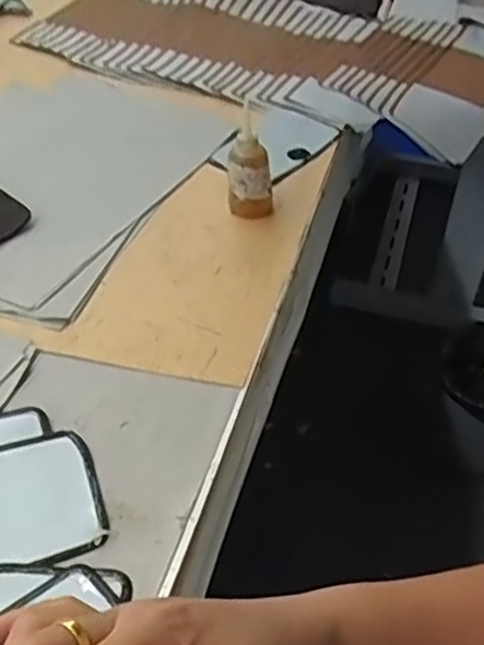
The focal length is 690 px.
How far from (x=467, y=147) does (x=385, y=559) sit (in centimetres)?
88.9

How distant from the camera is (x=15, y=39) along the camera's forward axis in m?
1.38

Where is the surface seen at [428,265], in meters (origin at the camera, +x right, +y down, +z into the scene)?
(0.472, -0.140, 1.750)

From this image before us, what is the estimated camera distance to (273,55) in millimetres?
1393

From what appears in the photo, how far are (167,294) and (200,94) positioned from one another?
0.50 meters

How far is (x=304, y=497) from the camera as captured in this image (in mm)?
1601

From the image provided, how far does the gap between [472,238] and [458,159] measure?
0.41m

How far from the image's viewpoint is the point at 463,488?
62.32 inches

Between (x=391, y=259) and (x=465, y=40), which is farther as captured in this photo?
(x=391, y=259)

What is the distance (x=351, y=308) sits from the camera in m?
1.90

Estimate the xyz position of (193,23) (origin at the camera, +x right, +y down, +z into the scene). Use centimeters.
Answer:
(-9.1, -58.2, 147.4)

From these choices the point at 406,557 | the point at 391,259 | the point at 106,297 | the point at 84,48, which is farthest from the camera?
the point at 391,259

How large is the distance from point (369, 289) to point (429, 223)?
0.916 ft

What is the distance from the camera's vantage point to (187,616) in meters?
0.24

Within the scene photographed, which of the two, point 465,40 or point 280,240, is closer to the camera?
point 280,240

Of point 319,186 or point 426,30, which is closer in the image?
point 319,186

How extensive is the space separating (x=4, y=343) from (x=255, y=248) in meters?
0.36

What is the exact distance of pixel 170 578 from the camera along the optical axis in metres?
0.62

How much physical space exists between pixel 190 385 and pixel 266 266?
0.23m

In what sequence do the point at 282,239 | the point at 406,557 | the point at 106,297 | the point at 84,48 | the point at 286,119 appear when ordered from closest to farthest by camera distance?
the point at 106,297
the point at 282,239
the point at 286,119
the point at 84,48
the point at 406,557

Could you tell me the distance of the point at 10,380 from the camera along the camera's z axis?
797mm

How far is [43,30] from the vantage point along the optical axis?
4.610 ft

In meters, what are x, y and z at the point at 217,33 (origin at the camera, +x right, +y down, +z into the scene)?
(-0.043, -0.557, 1.453)
